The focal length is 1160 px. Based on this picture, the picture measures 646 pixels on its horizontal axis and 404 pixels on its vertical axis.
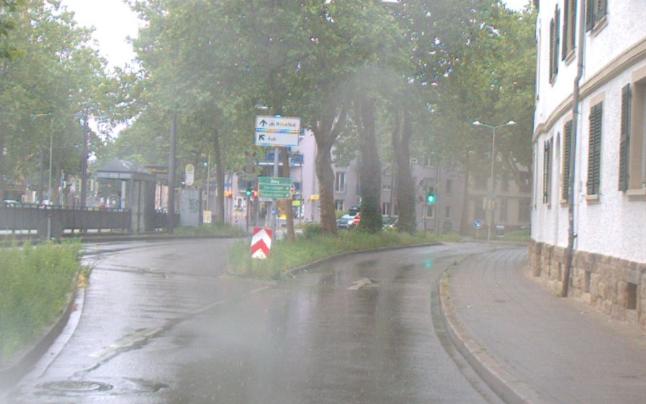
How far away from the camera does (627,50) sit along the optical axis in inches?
706

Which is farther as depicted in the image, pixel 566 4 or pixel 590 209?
pixel 566 4

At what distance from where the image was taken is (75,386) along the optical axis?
10.2 meters

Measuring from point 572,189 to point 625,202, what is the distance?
4575 mm

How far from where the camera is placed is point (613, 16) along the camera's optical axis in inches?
784

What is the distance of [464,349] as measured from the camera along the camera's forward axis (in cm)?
1432

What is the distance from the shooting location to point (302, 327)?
30.2 m

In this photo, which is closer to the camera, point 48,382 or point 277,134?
point 48,382

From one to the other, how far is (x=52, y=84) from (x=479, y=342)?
6853 cm

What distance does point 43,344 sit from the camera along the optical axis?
1234 centimetres

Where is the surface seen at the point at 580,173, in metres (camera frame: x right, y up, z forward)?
(5.08, 0.53, 23.06)

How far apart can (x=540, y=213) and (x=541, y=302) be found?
35.2 ft

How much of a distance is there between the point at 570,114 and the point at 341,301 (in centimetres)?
1257

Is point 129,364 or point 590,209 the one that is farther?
point 590,209

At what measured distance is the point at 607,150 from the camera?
19899 millimetres

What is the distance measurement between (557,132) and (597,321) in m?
11.3

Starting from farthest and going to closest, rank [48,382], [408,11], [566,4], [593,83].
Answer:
1. [408,11]
2. [566,4]
3. [593,83]
4. [48,382]

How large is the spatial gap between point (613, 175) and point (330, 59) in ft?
70.4

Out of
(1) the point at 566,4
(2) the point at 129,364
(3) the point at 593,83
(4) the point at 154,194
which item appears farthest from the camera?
(4) the point at 154,194

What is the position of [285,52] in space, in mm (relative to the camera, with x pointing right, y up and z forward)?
(-1151, 4337, 35535)

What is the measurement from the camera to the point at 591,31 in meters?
22.2

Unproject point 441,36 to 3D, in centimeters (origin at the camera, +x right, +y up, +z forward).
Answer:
(534, 717, 5288)

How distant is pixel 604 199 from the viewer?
20062 millimetres
